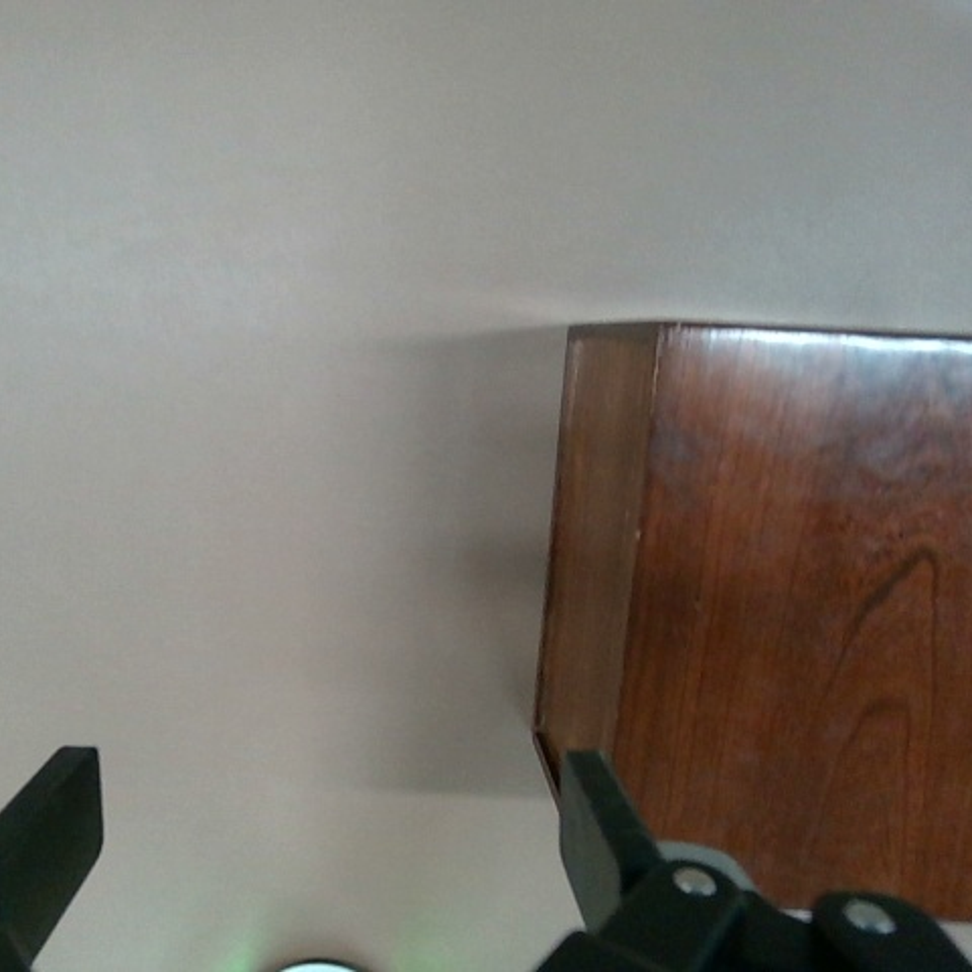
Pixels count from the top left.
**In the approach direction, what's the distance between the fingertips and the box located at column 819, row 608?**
0.262 m

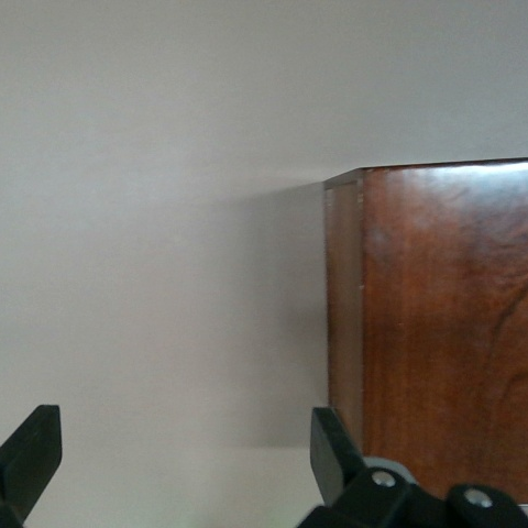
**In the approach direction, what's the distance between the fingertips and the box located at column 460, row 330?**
0.241 m

